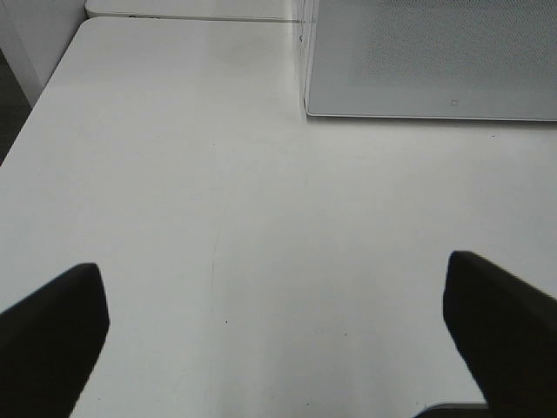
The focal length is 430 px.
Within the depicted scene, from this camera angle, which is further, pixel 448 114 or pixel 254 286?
pixel 448 114

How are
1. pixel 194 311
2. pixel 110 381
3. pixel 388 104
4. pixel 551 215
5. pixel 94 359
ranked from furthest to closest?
pixel 388 104
pixel 551 215
pixel 194 311
pixel 110 381
pixel 94 359

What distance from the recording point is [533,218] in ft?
1.478

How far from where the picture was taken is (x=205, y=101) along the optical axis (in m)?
0.576

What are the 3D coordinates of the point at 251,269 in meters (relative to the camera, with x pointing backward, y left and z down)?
(-0.407, 0.024, 0.075)

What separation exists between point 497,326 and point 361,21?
15.93 inches

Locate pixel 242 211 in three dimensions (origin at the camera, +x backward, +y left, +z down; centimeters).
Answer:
(-45.3, 3.7, 2.2)

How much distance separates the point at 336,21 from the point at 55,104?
37.9cm

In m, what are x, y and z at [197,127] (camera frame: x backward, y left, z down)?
(-0.541, 0.099, -0.079)

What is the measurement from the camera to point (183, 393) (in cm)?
33.5

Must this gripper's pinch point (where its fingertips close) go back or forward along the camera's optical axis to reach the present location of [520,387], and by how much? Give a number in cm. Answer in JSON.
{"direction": "back", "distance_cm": 3.1}

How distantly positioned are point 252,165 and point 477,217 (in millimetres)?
248

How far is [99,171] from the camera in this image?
1.605ft

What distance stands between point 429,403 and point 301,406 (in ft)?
0.322

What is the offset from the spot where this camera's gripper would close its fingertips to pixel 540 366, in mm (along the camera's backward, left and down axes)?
(37, -51, 2)

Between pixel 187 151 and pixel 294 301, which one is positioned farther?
pixel 187 151

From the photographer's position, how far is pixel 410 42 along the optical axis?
0.464 metres

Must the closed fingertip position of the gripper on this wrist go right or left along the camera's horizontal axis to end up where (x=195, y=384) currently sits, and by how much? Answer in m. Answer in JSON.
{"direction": "left", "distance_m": 0.064}

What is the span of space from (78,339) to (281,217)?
1.140ft

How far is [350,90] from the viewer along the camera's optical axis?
1.674 ft

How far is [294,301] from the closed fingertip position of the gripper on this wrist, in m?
0.275

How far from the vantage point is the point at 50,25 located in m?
0.616

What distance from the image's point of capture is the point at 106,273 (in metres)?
0.403

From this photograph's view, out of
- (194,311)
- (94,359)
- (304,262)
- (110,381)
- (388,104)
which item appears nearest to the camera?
(94,359)

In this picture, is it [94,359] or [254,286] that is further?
[254,286]

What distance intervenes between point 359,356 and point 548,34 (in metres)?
0.385

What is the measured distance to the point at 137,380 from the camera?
341 mm
